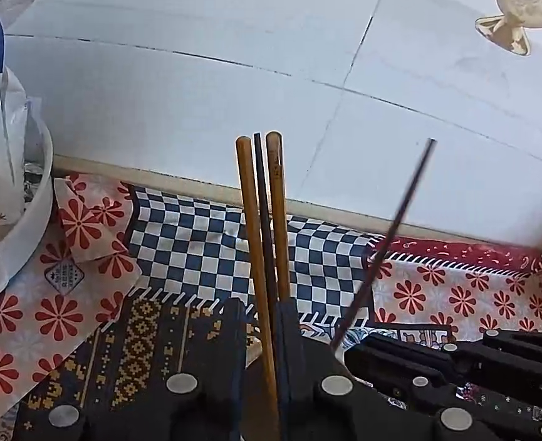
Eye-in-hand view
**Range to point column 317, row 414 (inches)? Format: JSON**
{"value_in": 3.1}

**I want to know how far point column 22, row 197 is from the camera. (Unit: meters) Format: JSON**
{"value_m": 0.221}

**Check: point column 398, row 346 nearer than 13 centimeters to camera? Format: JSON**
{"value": false}

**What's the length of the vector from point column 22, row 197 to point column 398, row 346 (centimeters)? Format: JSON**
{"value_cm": 24.8}

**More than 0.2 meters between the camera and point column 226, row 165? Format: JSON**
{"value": true}

